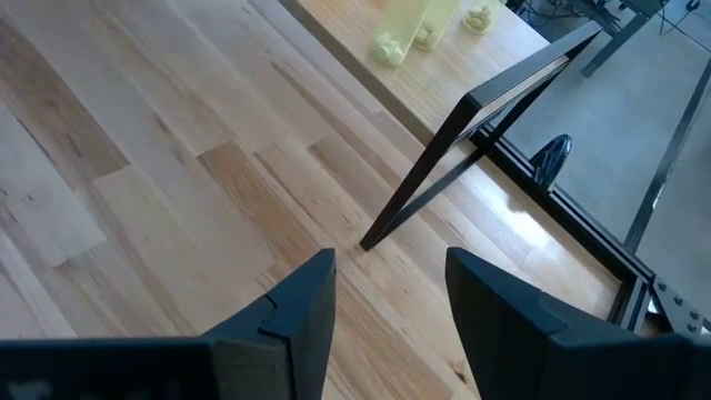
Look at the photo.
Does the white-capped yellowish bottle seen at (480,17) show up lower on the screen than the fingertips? No.
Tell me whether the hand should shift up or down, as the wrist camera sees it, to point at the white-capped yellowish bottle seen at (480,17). Up.
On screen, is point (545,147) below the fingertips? No.
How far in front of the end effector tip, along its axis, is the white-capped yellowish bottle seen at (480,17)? 20.8 centimeters.
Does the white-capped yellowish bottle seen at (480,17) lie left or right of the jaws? Right.
